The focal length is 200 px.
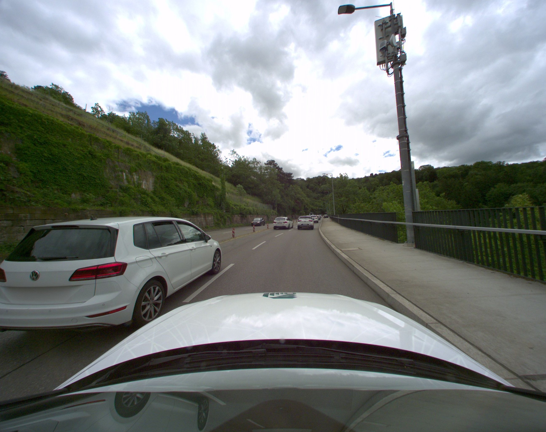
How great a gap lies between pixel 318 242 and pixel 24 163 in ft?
51.9

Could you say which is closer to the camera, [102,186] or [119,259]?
[119,259]

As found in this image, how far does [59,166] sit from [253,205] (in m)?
40.0

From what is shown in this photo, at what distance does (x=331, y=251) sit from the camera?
8.75 metres

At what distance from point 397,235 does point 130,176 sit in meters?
19.2

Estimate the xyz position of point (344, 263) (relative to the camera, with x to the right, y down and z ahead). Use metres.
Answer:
(2.15, 1.53, 6.49)

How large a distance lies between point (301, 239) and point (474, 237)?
8.88 metres

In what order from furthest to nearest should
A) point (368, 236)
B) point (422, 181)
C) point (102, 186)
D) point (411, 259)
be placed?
point (422, 181) > point (102, 186) > point (368, 236) > point (411, 259)

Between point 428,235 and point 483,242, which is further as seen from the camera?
point 428,235

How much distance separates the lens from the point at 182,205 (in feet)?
70.5

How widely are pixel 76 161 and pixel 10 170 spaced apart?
324 centimetres

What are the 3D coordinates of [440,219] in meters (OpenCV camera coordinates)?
(4.74, 0.14, 5.92)

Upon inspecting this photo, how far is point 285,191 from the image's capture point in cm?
7828

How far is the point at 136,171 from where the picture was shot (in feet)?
56.3

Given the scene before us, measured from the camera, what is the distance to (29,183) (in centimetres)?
1028

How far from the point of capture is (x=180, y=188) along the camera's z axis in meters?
21.7

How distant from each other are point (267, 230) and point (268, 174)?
43.4m

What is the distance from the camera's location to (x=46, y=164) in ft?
36.7

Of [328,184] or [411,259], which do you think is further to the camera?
[328,184]

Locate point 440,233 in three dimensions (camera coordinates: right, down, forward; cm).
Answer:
(477, 53, 596)

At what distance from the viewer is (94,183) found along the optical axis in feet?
43.9

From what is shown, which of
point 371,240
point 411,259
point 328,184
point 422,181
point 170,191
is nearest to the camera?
point 411,259

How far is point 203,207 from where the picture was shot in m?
25.5
